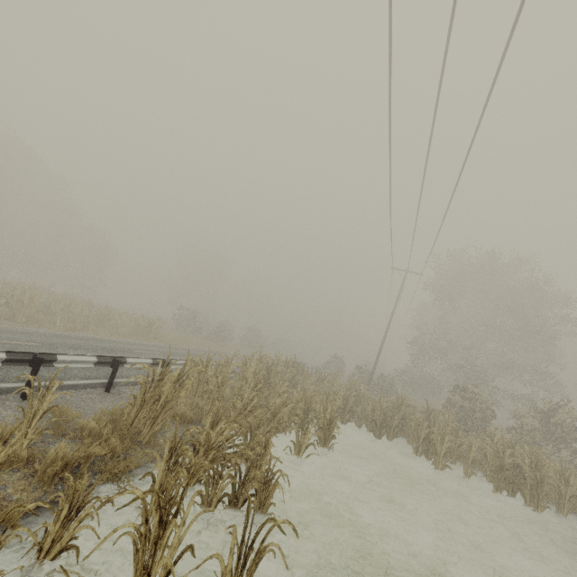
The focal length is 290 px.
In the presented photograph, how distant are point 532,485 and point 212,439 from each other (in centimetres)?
1031

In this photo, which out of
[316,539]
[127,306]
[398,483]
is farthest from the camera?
[127,306]

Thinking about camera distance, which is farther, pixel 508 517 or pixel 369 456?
pixel 369 456

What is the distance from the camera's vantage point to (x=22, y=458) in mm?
3973

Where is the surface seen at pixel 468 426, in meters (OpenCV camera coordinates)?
(10.03, 7.72, 16.09)

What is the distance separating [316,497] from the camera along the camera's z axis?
7.12 metres

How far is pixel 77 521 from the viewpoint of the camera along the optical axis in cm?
310

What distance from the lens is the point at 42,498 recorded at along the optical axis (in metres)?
3.79

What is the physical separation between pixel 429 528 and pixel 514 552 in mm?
2000

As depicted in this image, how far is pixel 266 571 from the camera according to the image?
4445 mm

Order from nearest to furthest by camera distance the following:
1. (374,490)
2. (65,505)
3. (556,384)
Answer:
(65,505) < (374,490) < (556,384)

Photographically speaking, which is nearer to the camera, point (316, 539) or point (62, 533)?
point (62, 533)

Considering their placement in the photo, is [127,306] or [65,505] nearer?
[65,505]

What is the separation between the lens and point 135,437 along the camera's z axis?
5832 mm

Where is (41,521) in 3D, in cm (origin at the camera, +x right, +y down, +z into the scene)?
(-309, 291, 361)

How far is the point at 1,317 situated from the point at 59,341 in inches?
231

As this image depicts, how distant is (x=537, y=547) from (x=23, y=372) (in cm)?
1357

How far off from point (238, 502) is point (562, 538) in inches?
375

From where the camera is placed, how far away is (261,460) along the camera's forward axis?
5.84 metres

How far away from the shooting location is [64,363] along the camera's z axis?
22.8ft

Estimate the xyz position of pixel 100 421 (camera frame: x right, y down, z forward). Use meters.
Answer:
(-3.53, 2.49, 5.41)
